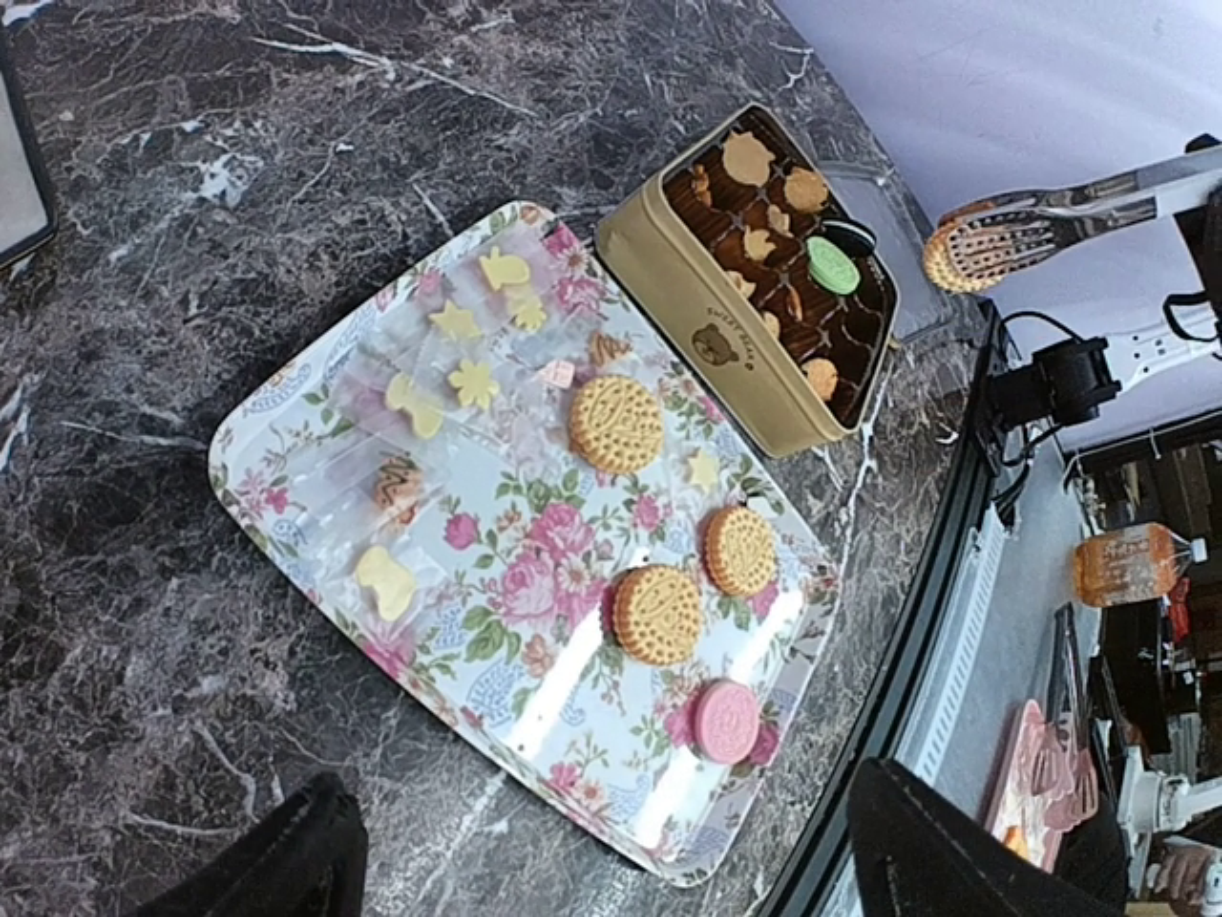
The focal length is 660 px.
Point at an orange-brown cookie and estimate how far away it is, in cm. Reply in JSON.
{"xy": [739, 553], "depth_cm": 33.8}
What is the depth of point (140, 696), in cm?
17.7
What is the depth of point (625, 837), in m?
0.27
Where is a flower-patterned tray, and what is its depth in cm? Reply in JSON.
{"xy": [520, 535], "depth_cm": 27.6}
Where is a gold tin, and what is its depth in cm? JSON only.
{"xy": [669, 243], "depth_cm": 32.0}
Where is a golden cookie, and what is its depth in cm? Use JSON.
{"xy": [617, 415], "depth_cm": 31.1}
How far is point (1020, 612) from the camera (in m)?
0.59
